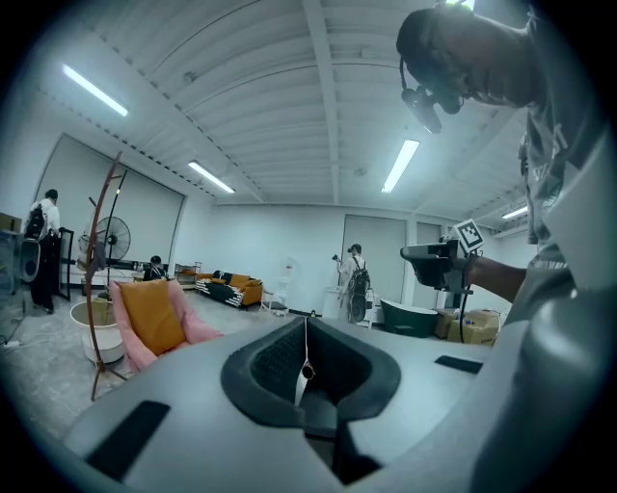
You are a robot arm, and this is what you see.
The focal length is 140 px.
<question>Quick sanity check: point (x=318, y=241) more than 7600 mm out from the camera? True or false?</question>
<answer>false</answer>
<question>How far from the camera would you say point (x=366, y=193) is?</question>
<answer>It's about 298.7 cm away.</answer>
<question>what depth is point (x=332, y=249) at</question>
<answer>I'd estimate 338.1 cm.</answer>
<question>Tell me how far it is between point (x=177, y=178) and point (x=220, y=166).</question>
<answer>Close to 191.9 cm.</answer>
